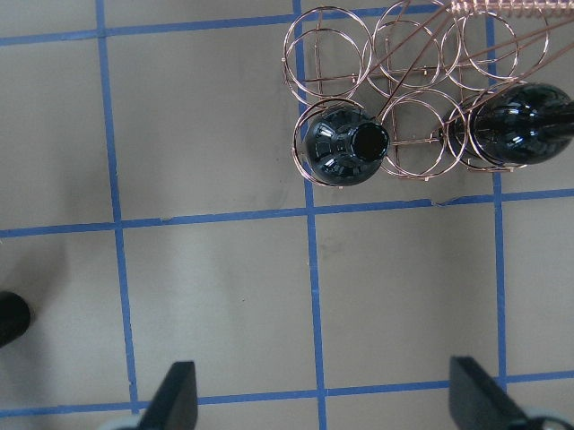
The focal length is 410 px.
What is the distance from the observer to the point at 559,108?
1.050 feet

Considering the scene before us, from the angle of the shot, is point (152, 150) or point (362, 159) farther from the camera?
point (152, 150)

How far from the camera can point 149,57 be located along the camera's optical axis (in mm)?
507

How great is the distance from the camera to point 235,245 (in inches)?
20.61

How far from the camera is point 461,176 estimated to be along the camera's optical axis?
518mm

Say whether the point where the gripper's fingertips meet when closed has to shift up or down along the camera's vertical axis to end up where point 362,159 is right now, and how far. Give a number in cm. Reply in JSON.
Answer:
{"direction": "up", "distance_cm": 9.4}

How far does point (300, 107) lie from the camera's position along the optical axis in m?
0.512

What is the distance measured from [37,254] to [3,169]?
0.115 meters

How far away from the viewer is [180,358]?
1.752 feet

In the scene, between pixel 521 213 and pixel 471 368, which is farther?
pixel 521 213

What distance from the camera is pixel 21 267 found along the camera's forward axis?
20.70 inches

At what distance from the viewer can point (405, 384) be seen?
0.536 metres

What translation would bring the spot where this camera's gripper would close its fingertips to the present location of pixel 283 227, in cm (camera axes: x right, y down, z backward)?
(-2.2, -4.1, -36.2)

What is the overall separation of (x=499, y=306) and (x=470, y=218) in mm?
121

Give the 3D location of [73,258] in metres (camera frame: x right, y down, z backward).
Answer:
(-0.277, 0.059, -0.525)

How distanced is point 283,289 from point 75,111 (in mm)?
341

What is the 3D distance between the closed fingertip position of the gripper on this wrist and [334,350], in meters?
0.394

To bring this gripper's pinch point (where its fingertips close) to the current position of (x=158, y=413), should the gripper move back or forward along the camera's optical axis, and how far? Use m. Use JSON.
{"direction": "back", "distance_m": 0.049}

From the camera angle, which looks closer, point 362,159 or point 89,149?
point 362,159

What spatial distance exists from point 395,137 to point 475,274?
0.202 metres

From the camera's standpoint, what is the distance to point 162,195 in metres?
0.519

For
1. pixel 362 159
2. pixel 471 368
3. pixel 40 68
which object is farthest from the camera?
pixel 40 68

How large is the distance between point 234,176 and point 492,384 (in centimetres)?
42.7

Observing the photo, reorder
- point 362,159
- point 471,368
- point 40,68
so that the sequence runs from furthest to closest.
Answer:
1. point 40,68
2. point 362,159
3. point 471,368

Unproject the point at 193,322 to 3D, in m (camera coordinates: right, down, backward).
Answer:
(-0.127, 0.142, -0.530)

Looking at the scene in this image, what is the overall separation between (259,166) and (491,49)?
0.312 m

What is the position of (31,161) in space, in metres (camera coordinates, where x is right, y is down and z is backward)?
(-0.325, -0.063, -0.516)
